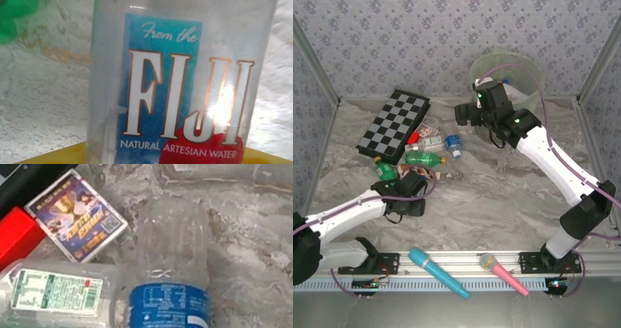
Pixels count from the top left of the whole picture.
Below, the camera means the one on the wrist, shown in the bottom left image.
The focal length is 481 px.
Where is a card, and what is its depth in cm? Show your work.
Pixel: (77, 214)
Edge pixels: (49, 239), (101, 196)
Size in pixels = √((101 - 49)² + (239 - 196)²) = 67 px
Actual size ≈ 6.1 cm
Distance from the camera = focal length · actual size / size in pixels = 481 · 6.1 / 67 = 43.8 cm
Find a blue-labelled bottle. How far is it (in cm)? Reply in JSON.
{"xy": [169, 310], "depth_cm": 34.8}
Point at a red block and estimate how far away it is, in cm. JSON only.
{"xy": [5, 240], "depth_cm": 42.9}
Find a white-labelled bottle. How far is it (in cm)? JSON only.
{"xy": [32, 298], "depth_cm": 36.7}
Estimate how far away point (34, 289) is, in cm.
36.9
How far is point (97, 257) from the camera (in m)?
0.437
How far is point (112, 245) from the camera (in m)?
0.443
